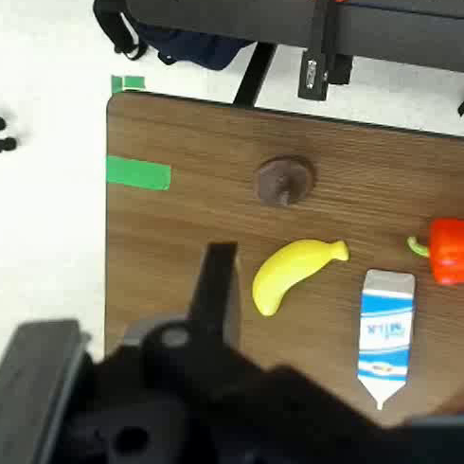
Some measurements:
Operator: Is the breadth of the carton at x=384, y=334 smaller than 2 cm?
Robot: No.
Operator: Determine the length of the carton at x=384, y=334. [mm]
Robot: Roughly 113 mm.
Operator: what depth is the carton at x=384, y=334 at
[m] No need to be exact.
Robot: Roughly 0.54 m.
